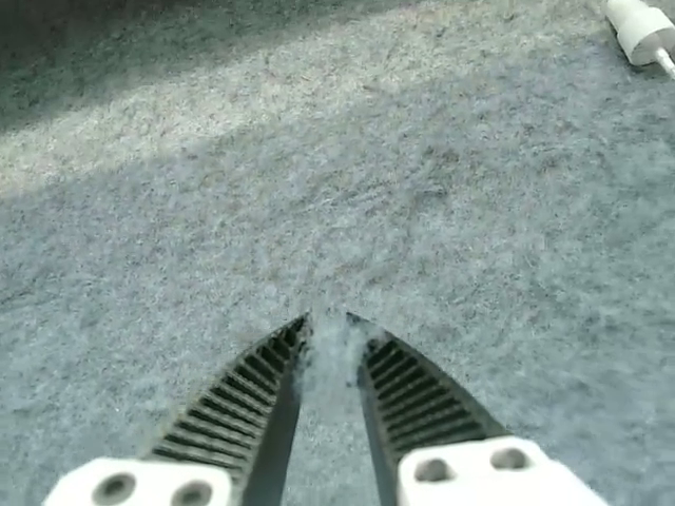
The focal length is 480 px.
At what distance from the camera does pixel x=569, y=255 appear?
210 mm
Find the depth of pixel x=294, y=281.
224 mm
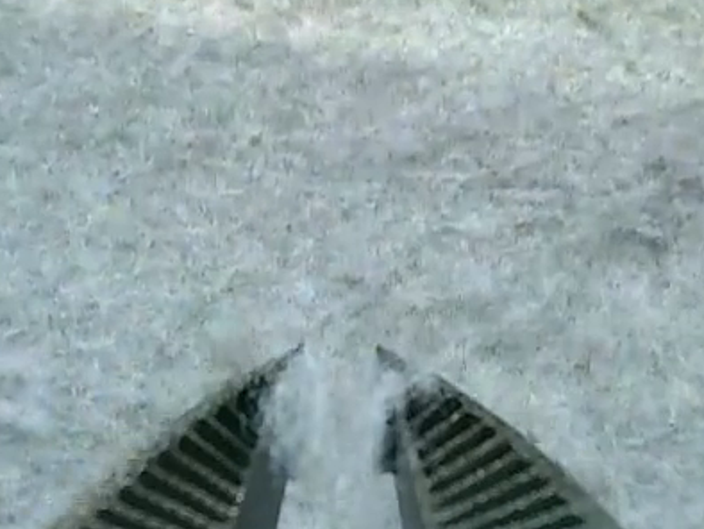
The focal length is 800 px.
At what distance from the camera does pixel x=685, y=133 appear?
229 mm
Find the depth of pixel x=220, y=193.
211 mm
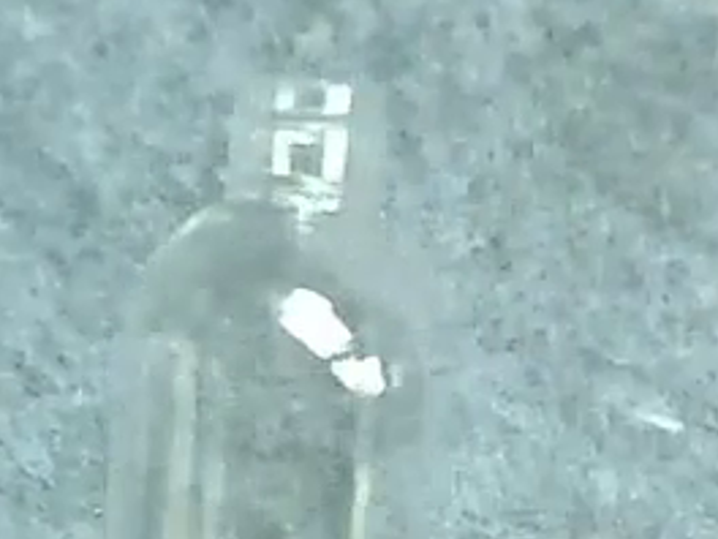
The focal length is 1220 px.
At what distance from the camera does pixel x=558, y=385 appear?
169 mm
Find the depth of pixel x=684, y=200.
166 mm
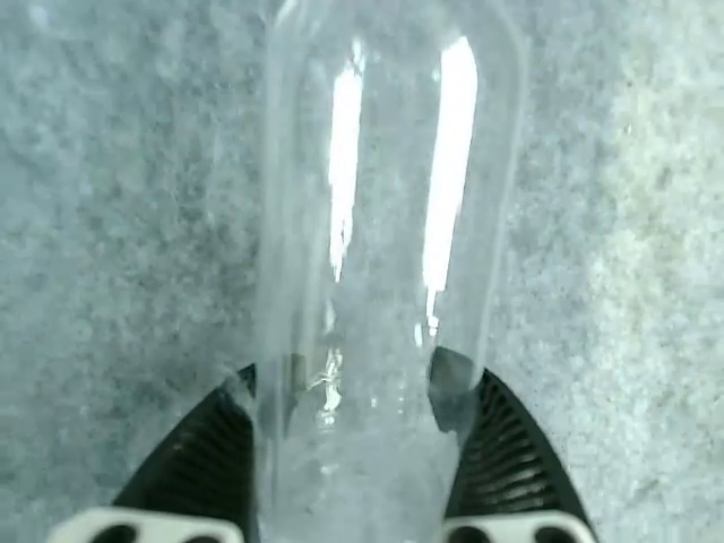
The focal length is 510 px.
At what distance from the camera does pixel x=171, y=235 appear?
127 mm
Find the depth of pixel x=482, y=113.
132 mm
